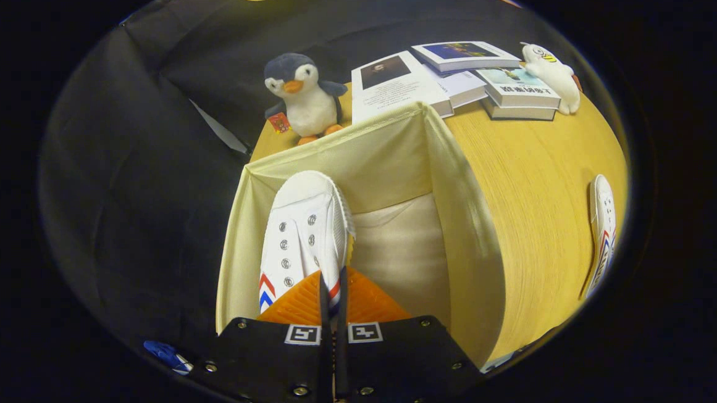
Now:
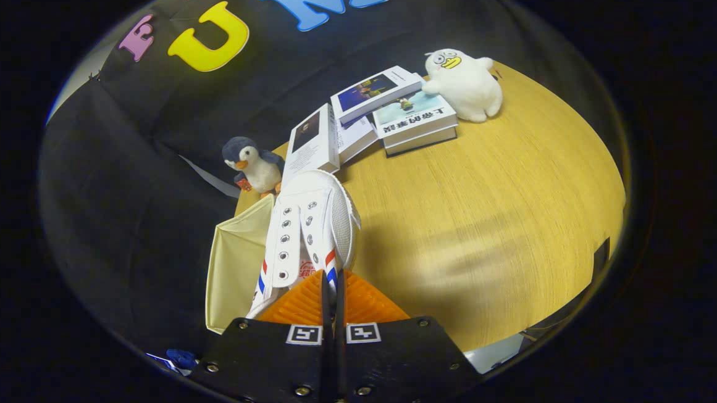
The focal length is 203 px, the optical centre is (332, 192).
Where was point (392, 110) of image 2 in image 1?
[499, 75]
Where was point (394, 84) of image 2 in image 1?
[493, 54]
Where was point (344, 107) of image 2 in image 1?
[442, 56]
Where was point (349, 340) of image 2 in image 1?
on the gripper
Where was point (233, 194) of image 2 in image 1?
[241, 148]
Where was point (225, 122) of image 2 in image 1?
[257, 57]
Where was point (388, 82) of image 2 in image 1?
[485, 50]
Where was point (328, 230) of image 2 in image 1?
moved
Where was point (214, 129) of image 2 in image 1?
[240, 65]
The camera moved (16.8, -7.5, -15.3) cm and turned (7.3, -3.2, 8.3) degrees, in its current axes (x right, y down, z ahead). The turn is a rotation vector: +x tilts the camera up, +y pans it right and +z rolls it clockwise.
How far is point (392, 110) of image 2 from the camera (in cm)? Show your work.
Same point in image 1: (499, 75)
Lens distortion: too large to triangulate
Depth by eye ≈ 38.3 cm
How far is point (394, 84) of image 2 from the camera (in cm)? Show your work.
Same point in image 1: (493, 54)
Lens distortion: too large to triangulate
Depth by eye ≈ 39.1 cm
